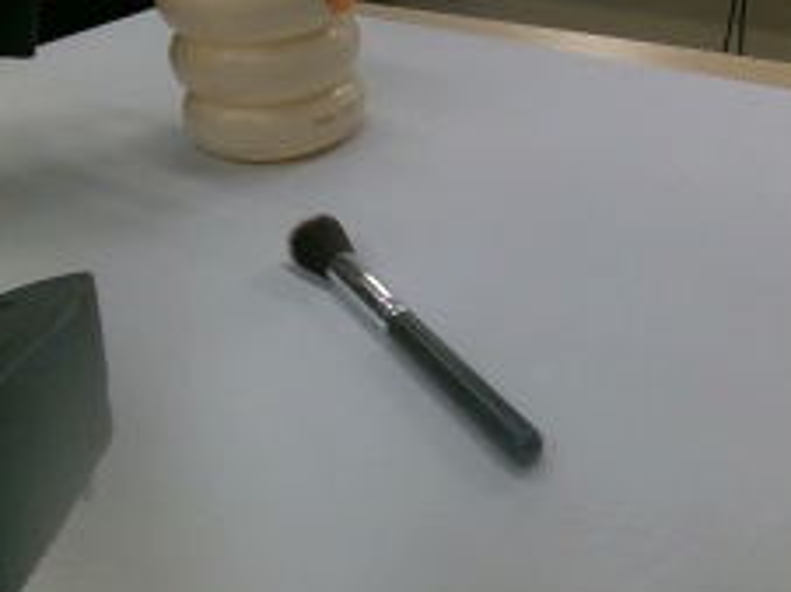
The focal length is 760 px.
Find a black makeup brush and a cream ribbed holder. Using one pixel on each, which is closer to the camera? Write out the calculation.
Black makeup brush: at (320, 239), depth ~ 30.9 cm
Cream ribbed holder: at (253, 5), depth ~ 35.6 cm
Comparison: 30.9 < 35.6
Closer to the camera: black makeup brush
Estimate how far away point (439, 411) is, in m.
0.24
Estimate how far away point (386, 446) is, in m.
0.23
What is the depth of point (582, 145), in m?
0.40
